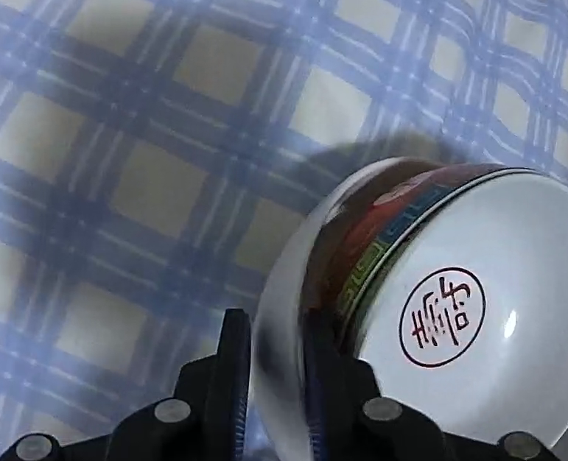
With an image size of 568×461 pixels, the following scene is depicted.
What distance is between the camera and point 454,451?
0.073m

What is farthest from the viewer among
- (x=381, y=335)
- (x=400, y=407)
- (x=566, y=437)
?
(x=566, y=437)

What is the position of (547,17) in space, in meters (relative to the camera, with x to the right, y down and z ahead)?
(0.166, -0.131, 0.228)

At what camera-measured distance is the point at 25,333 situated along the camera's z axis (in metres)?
0.148

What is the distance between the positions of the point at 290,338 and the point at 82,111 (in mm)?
114

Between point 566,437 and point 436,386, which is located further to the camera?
point 566,437

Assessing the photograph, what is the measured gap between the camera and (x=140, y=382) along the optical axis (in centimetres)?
15.8

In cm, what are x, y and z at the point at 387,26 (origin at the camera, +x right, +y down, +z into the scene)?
(4.7, -9.2, 18.8)

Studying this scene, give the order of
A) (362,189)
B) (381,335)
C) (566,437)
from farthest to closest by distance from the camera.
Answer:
(566,437) → (381,335) → (362,189)

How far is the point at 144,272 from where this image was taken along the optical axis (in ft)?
0.526

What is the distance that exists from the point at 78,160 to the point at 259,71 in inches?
3.12

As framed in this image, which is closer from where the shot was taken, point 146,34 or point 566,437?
point 146,34

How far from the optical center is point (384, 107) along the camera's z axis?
0.605 ft

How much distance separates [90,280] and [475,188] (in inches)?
5.21

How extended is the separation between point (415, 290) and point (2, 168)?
6.35 inches

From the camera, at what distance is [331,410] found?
8.2 centimetres

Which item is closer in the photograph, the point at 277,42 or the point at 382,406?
the point at 382,406

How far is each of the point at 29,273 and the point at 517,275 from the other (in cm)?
18.6

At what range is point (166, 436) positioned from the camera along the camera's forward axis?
0.235 feet

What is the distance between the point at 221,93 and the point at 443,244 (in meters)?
0.102

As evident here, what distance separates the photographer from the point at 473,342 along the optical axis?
16.9cm

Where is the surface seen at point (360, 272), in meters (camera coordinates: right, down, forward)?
(0.020, 0.011, 0.117)

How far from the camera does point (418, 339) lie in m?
0.164
